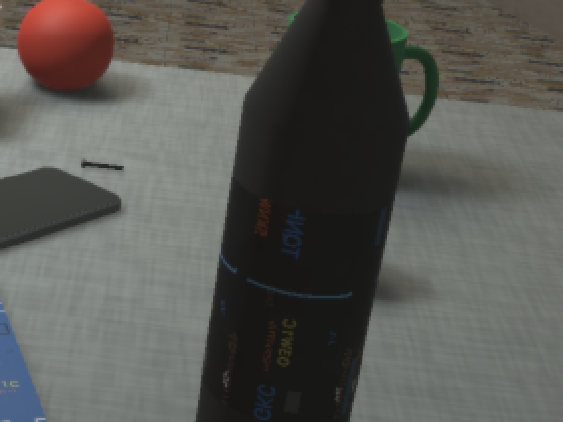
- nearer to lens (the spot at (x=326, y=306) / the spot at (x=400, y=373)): the spot at (x=326, y=306)
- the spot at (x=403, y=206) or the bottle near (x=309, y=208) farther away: the spot at (x=403, y=206)
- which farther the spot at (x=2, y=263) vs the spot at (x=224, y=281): the spot at (x=2, y=263)
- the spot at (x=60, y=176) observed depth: 1029 millimeters
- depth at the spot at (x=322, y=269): 673 millimeters
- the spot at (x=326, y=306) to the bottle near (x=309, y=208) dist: 51 millimeters
